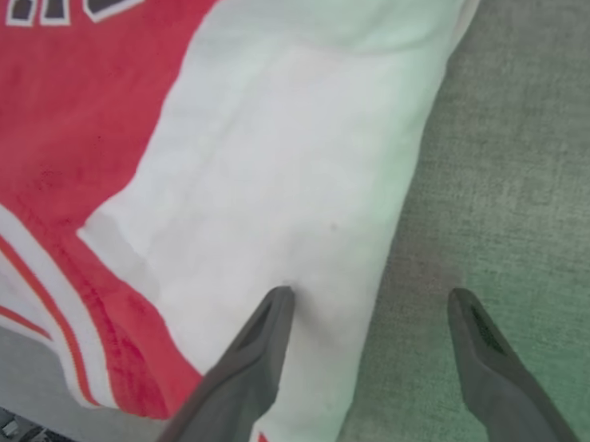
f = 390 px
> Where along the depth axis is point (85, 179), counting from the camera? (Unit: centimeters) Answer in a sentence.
Measured from the camera, point (85, 179) is 14.0cm away.
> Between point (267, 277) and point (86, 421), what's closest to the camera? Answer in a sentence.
In this photo, of point (267, 277) and point (86, 421), the one closer to the camera is point (267, 277).
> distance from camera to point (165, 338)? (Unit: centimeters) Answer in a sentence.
The image puts point (165, 338) at a depth of 13.0cm.
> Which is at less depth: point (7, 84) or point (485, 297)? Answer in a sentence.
Point (7, 84) and point (485, 297) differ in depth, and the closer of them is point (485, 297).
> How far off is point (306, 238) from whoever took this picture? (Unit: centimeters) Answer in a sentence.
The distance from the camera to point (306, 238) is 10.5cm.
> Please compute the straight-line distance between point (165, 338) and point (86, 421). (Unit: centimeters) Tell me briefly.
Straight-line distance, point (165, 338) to point (86, 421): 6.9cm.
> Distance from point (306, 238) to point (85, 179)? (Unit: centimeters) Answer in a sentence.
Point (85, 179) and point (306, 238) sit about 8.0cm from each other.
